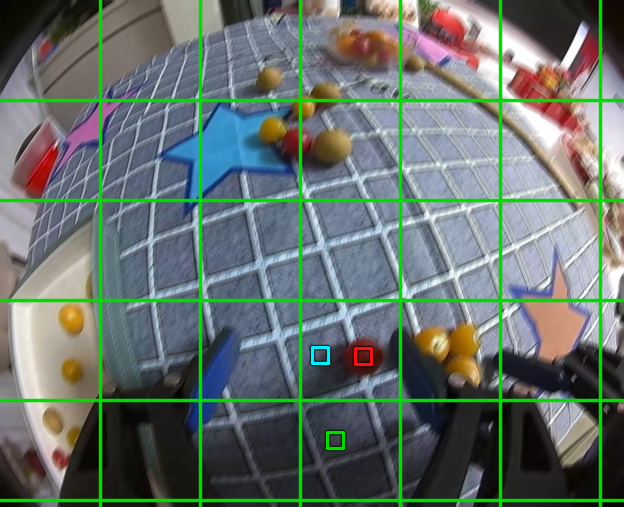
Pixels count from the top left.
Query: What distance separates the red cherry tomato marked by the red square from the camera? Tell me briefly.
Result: The camera is 0.111 metres from the red cherry tomato marked by the red square.
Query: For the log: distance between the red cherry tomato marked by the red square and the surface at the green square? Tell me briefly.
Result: The distance is about 0.056 metres.
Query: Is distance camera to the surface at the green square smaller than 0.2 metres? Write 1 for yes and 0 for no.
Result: 1
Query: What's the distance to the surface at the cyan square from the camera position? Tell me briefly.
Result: Depth: 0.127 metres.
